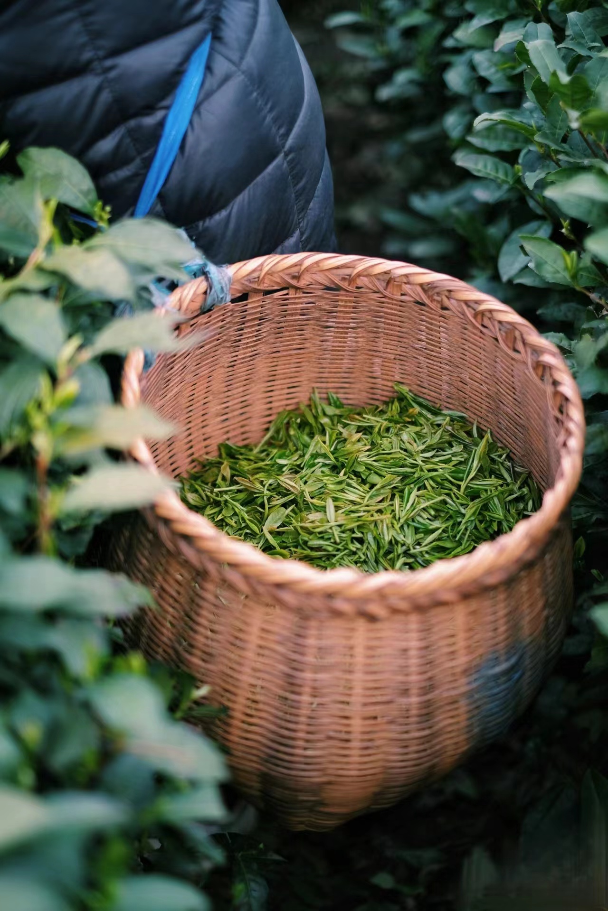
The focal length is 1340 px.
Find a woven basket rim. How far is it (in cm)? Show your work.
Position in the image: (384, 581)
Opposite edges: (125, 385), (581, 472)
Size in pixels = sqrt((581 - 125)^2 + (472 - 385)^2) = 464 px
Real size: about 25.1 cm
Depth = focal length * real size / size in pixels = 1340 * 25.1 / 464 = 72.5 cm
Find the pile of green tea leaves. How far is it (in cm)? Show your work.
Position in the image: (365, 487)
Opposite edges: (181, 487), (537, 487)
Size in pixels = 537 - 181 = 356 px
Real size: about 23.5 cm
Depth = focal length * real size / size in pixels = 1340 * 23.5 / 356 = 88.5 cm
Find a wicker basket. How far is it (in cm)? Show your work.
Position in the image: (351, 631)
Opposite edges: (346, 818), (356, 258)
Size in pixels = sqrt((356 - 346)^2 + (818 - 258)^2) = 560 px
Real size: about 31.2 cm
Depth = focal length * real size / size in pixels = 1340 * 31.2 / 560 = 74.7 cm
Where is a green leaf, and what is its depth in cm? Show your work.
Position in the image: (155, 729)
Opposite edges: (97, 683), (223, 780)
Size in pixels = sqrt((223 - 97)^2 + (780 - 683)^2) = 159 px
Real size: about 6.6 cm
Depth = focal length * real size / size in pixels = 1340 * 6.6 / 159 = 55.6 cm
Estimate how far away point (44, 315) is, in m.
0.603
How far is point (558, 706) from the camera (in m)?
0.854
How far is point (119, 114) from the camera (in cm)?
80.0
